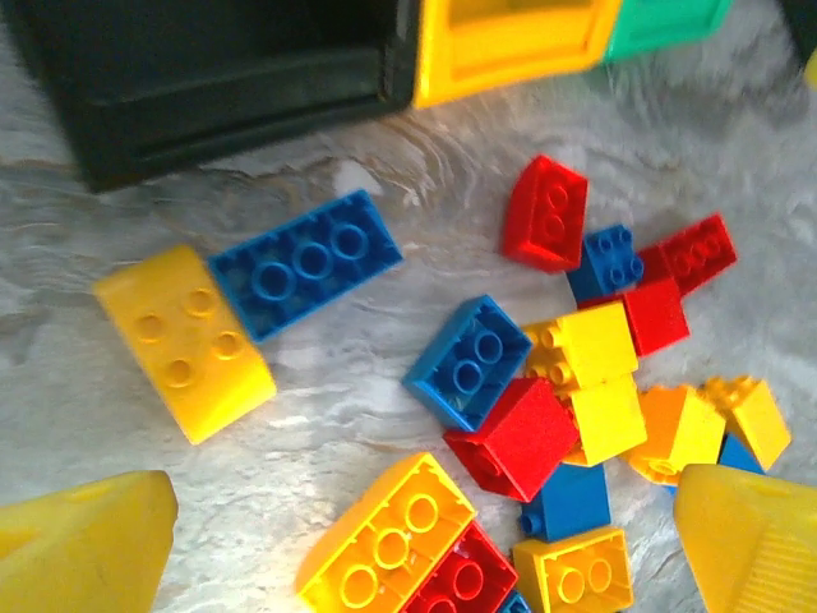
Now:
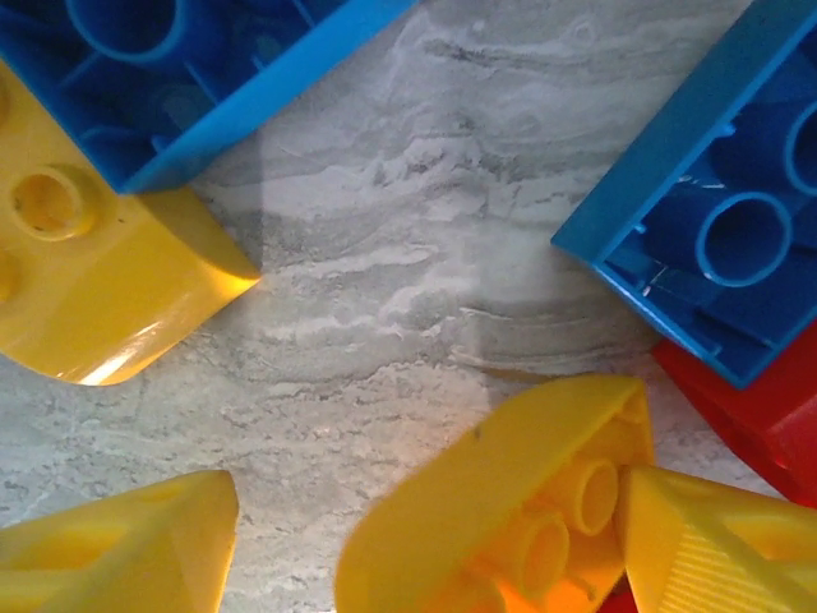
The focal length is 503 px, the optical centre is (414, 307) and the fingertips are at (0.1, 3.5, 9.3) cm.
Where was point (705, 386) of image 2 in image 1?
[461, 436]
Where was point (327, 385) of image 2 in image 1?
[296, 453]
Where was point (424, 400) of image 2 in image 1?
[343, 462]
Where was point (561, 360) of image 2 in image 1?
[404, 441]
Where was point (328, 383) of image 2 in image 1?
[297, 452]
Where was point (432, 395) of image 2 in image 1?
[347, 459]
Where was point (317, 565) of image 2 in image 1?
[276, 576]
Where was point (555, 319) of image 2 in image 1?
[402, 421]
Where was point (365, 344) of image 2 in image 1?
[317, 430]
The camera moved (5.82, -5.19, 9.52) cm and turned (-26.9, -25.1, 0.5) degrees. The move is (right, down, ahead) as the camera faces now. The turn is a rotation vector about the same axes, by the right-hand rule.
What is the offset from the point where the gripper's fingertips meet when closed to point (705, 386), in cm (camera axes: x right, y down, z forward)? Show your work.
In image 1: (461, 436)
Lens distortion: small
Corrected for the turn = (461, 436) rotated by (26.9, 25.1, -0.5) degrees = (713, 191)
Parallax in y = 191 − 386 = -195 px
Pixels from centre = 191 − 307 = -116 px
Depth = (focal length × move down − pixels from centre × move ahead) / parallax = (503 × (-5.19) − (-116) × 9.52) / (-195) = (-2610.57 − (-1104.32)) / (-195) = -1506.25 / (-195) = 7.7 cm
Right of the camera = (x − centre x) × depth / focal length = (705 − 414) × 7.7 / 503 = 4.5 cm
Down from the camera = (y − centre y) × depth / focal length = (386 − 307) × 7.7 / 503 = 1.2 cm
Offset = (right, down, depth) − fingertips = (4.5, 1.2, 7.7) − (0.1, 3.5, 9.3) = (4.4, -2.3, -1.6) cm
Would the fingertips close on that exact spot? no
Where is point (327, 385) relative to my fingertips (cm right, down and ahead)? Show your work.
In image 1: (296, 453)
Lens distortion: small
Corrected for the turn = (296, 453) rotated by (26.9, 25.1, -0.5) degrees = (525, 208)
Parallax in x = 525 − 327 = 198 px
Pixels from centre = 525 − 414 = 111 px
Depth = (focal length × move right − pixels from centre × move ahead) / parallax = (503 × 5.82 − 111 × 9.52) / 198 = (2927.46 − 1056.72) / 198 = 1870.74 / 198 = 9.4 cm
Right of the camera = (x − centre x) × depth / focal length = (327 − 414) × 9.4 / 503 = -1.6 cm
Down from the camera = (y − centre y) × depth / focal length = (385 − 307) × 9.4 / 503 = 1.5 cm
Offset = (right, down, depth) − fingertips = (-1.6, 1.5, 9.4) − (0.1, 3.5, 9.3) = (-1.7, -2.0, 0.1) cm
Would the fingertips close on that exact spot? maybe
